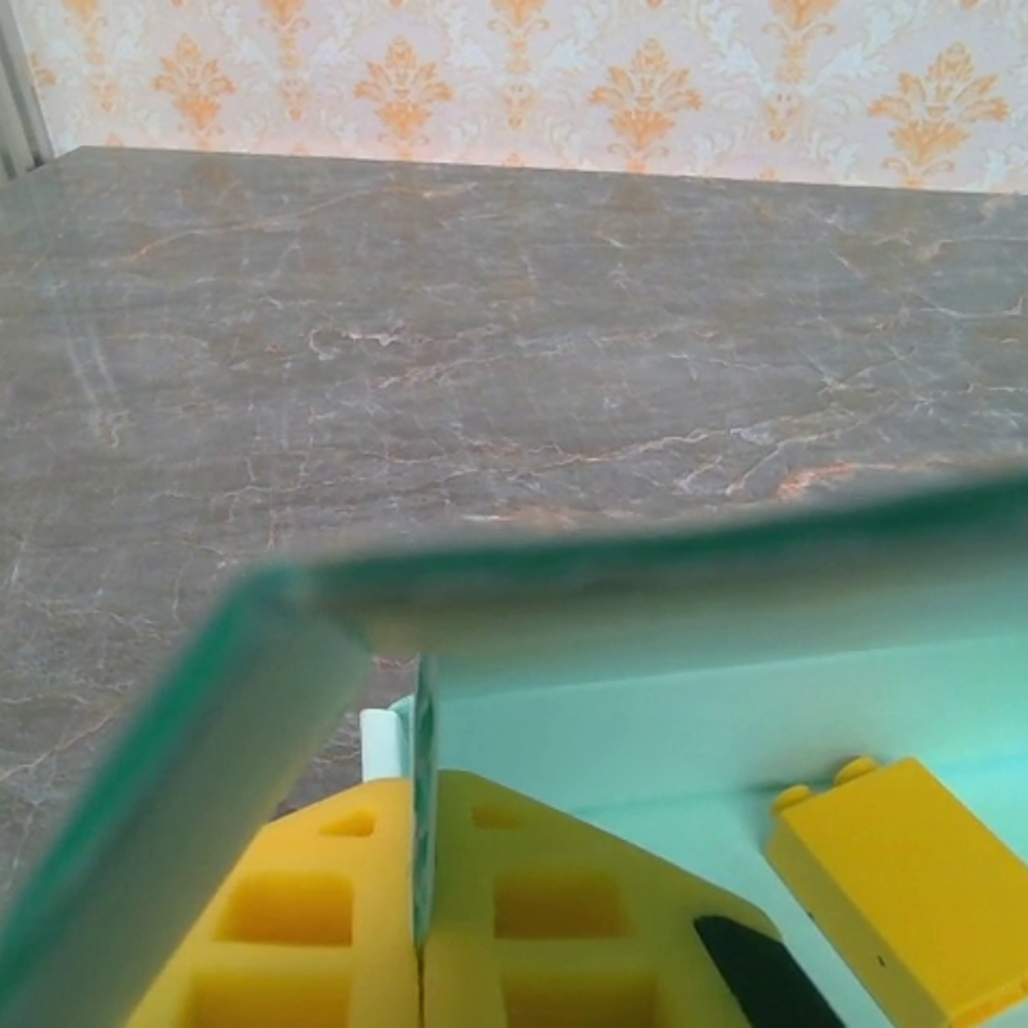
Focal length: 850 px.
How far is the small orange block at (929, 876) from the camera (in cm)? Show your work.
Real span ≈ 3.4 cm
Opposite edges: (847, 960), (981, 825)
Span in pixels = √((981 - 847)² + (960 - 825)²) = 190 px
Distance from the camera = focal length × real span / span in pixels = 850 × 3.4 / 190 = 15.2 cm
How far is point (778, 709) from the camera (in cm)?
15.4
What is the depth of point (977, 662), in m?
0.150
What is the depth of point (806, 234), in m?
0.397
